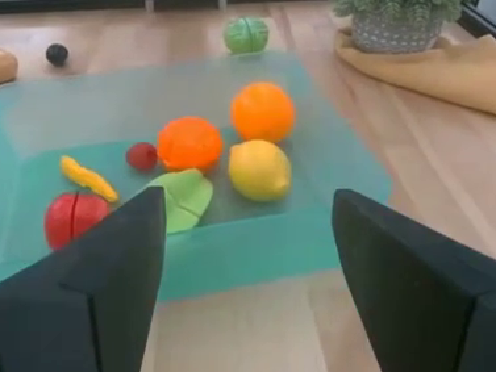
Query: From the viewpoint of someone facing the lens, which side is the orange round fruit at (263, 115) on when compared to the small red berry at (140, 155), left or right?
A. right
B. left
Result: B. left
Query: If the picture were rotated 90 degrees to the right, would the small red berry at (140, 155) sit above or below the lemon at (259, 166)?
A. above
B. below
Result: A. above
